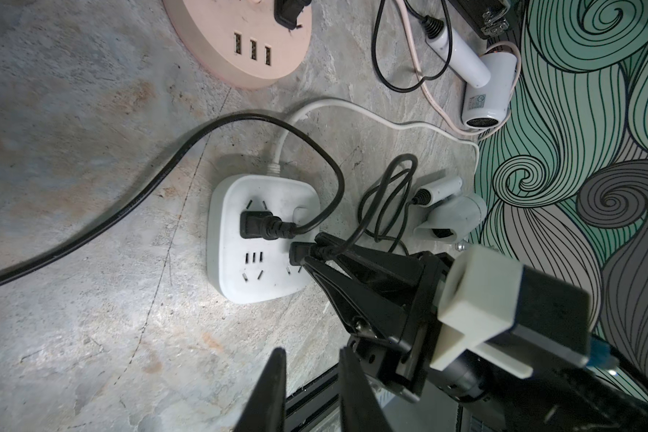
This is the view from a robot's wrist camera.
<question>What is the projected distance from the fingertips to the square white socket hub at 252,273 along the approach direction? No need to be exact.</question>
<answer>approximately 9 cm</answer>
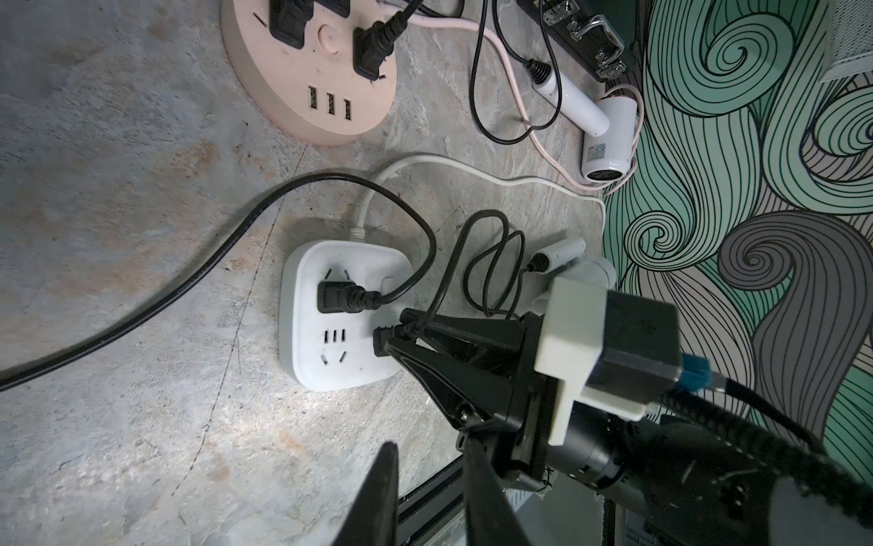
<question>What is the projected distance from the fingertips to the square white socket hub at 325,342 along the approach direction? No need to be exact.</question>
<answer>approximately 10 cm</answer>
